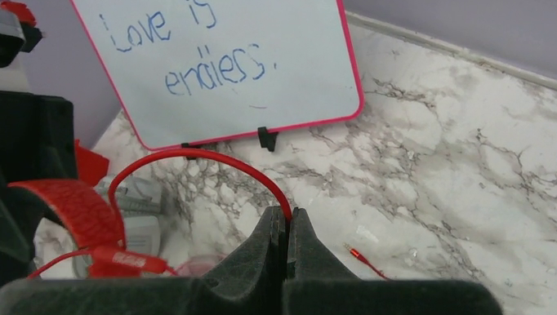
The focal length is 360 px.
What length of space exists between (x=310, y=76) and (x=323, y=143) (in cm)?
9.9

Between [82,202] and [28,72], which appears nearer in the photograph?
[82,202]

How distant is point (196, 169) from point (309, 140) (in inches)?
8.30

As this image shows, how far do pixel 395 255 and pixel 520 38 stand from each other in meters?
0.29

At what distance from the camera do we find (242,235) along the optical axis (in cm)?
51.7

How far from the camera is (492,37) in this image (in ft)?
1.37

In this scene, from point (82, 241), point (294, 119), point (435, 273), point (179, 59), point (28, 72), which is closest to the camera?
point (82, 241)

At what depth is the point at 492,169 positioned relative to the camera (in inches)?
15.13

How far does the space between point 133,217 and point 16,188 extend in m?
0.29

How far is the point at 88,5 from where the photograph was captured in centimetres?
56.7

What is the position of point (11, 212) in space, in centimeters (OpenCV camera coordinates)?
(-17.8, 3.7, 24.6)

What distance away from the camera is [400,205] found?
0.42m

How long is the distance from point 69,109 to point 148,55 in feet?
0.91

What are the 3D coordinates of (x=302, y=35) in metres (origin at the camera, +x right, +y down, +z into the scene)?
(0.031, -0.152, 0.445)

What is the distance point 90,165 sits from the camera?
2.304 ft

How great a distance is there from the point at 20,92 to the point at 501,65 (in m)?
0.50

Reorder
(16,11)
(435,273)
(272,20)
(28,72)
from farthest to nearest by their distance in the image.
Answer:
(28,72) → (272,20) → (435,273) → (16,11)

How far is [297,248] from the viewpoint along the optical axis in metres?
0.09

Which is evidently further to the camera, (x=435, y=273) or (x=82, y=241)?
(x=435, y=273)

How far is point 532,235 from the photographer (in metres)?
0.34

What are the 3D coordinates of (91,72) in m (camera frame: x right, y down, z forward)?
(-0.390, -0.179, 0.773)

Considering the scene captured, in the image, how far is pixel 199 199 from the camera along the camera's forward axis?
58.4 cm

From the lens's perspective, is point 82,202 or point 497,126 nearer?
point 82,202
